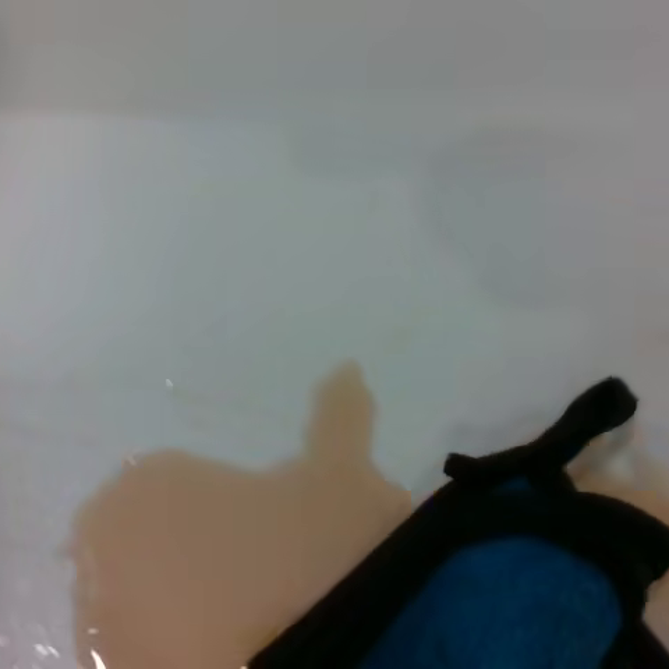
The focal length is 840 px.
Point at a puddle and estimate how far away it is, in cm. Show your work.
Pixel: (201, 554)
Edge pixels: (74, 615), (380, 475)
Span in the image = sqrt((380 - 74)**2 + (615 - 475)**2) = 337 px
Actual span ~ 8.3 cm
Distance = focal length * actual span / span in the image = 840 * 8.3 / 337 = 20.7 cm
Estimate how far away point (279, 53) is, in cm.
28.2
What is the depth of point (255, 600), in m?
0.20
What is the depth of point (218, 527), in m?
0.21
